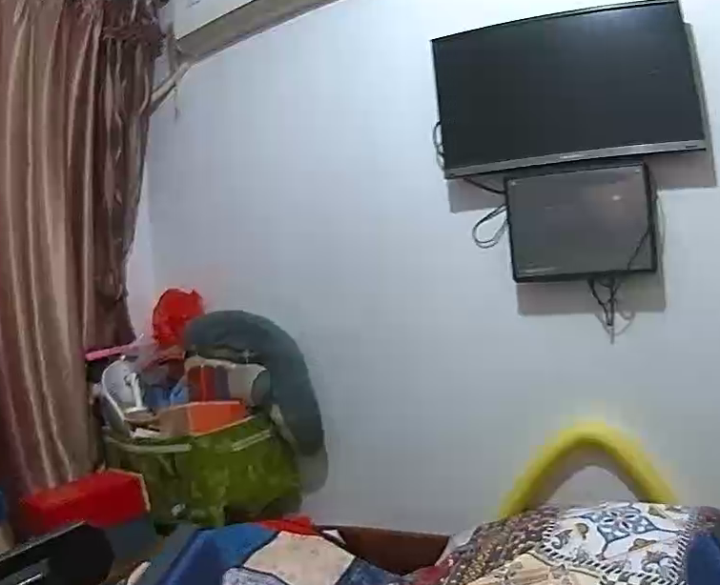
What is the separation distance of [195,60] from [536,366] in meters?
1.769

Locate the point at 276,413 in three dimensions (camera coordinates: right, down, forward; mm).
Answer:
(-276, 385, 1875)

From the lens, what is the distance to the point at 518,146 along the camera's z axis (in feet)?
4.903

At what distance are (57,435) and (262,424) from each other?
0.708m

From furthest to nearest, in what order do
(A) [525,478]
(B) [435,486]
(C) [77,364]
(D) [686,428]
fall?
1. (C) [77,364]
2. (B) [435,486]
3. (A) [525,478]
4. (D) [686,428]

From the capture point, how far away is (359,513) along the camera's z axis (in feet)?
6.211

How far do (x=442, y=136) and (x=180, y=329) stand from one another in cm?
117.6

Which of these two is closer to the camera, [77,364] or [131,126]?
[77,364]

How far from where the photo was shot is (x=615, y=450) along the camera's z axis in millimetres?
1441

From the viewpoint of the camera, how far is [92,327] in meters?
2.046

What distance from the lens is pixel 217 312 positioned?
77.58 inches

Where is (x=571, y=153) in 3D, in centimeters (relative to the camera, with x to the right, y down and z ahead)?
(52.8, -36.9, 142.3)

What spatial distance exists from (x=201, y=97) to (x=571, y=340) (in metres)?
1.649

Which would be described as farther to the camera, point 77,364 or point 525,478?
point 77,364

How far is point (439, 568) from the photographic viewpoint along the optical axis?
797mm

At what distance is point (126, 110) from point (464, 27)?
1.354 metres

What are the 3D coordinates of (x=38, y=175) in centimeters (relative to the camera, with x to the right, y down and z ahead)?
(-115.1, -44.5, 186.0)

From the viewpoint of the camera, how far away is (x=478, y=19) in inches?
63.28

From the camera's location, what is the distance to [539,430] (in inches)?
61.80

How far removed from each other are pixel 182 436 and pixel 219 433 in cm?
11.6

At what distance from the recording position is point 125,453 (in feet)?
5.906

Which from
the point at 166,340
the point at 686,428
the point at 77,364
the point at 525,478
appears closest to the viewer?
the point at 686,428

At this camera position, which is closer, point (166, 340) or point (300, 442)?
point (300, 442)
